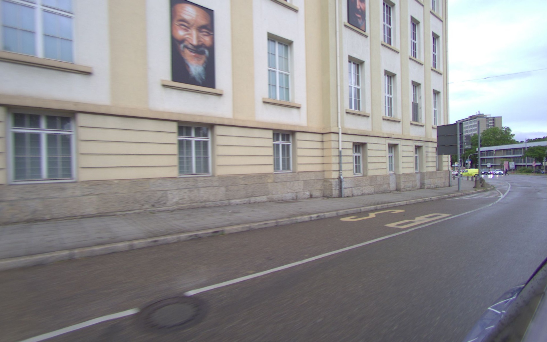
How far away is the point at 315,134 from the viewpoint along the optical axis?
14.9 meters

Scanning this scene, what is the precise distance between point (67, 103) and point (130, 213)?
354cm

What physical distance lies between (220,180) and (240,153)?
1.43 m

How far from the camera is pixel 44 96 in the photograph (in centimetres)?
788

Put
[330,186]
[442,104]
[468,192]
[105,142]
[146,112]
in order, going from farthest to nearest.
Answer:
[442,104] > [468,192] > [330,186] > [146,112] > [105,142]

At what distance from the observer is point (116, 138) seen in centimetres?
893

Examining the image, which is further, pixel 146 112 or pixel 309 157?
pixel 309 157

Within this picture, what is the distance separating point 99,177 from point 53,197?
47.6 inches

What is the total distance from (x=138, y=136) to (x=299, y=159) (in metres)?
7.55

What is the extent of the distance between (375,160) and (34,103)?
16.2m

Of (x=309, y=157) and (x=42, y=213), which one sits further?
(x=309, y=157)

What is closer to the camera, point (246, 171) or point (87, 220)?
point (87, 220)

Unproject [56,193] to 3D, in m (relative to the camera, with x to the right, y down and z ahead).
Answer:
(-5.94, 0.70, 7.87)

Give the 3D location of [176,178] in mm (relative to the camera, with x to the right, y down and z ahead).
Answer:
(-3324, 382, 10024)

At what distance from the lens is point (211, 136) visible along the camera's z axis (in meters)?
11.4

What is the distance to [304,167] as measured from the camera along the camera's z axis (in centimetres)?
1436

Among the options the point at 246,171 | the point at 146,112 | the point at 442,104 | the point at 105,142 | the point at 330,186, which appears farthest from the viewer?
the point at 442,104

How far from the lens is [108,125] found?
877 cm

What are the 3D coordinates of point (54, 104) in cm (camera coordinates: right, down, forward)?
(-597, -169, 784)

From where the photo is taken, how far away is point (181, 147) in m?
11.0

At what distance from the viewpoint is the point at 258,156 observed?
41.0ft

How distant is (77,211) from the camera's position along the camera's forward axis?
321 inches

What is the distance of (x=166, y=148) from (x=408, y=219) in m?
8.43
